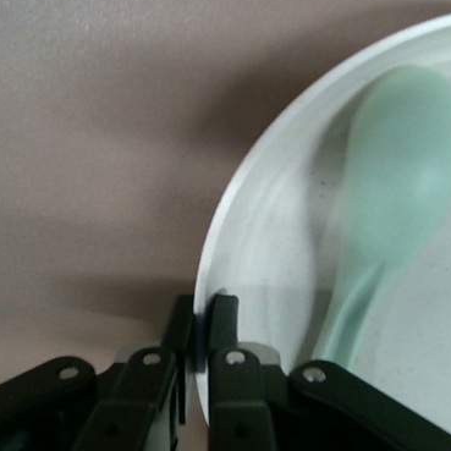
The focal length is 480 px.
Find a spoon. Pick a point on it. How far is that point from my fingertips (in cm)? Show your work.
Where the fingertips would meet: pixel (205, 342), depth ~ 16.4 cm
Spoon: pixel (406, 139), depth ~ 15.0 cm
Forward = object depth - fingertip depth = 15.0 - 16.4 = -1.4 cm
Right of the fingertips ~ 6.5 cm
Down from the fingertips ~ -7.0 cm
Distance = sqrt(forward**2 + right**2 + down**2) = sqrt((-1.4)**2 + 6.5**2 + (-7.0)**2) = 9.7 cm
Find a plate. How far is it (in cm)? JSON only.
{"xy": [435, 350], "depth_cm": 18.1}
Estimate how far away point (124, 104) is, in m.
0.155
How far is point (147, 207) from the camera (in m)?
0.163
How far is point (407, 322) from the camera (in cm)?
17.7
